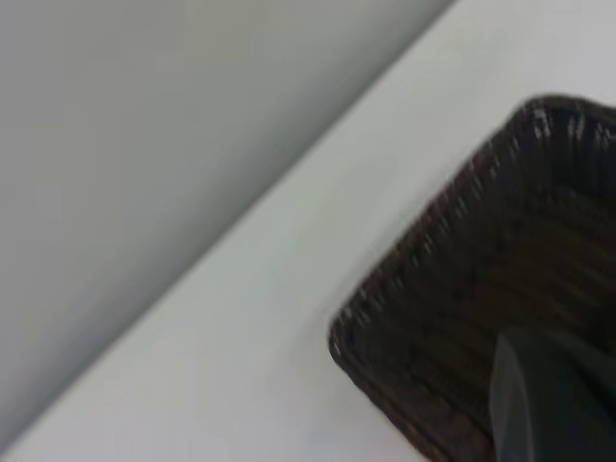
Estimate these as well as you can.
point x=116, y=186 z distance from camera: 626 millimeters.
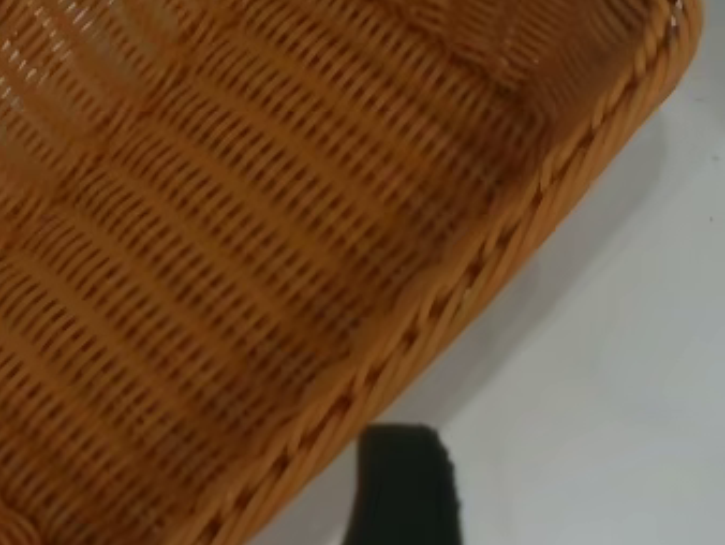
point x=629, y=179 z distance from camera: 510 millimeters.
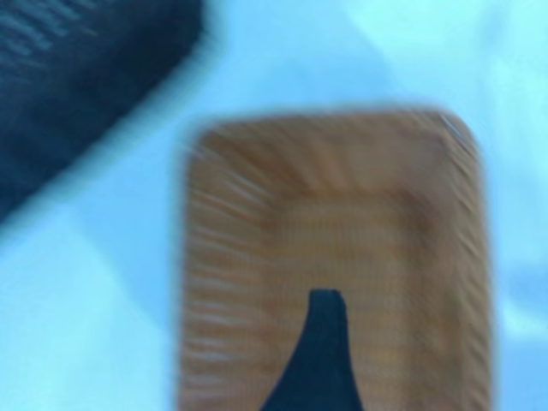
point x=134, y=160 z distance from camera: 511 millimeters.
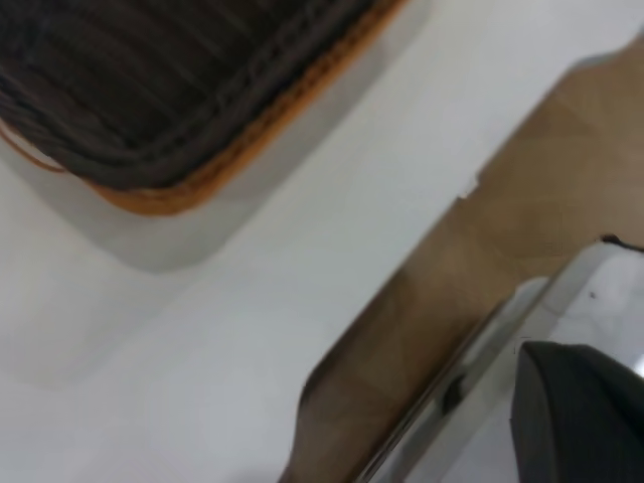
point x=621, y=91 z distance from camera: 1340 millimeters.
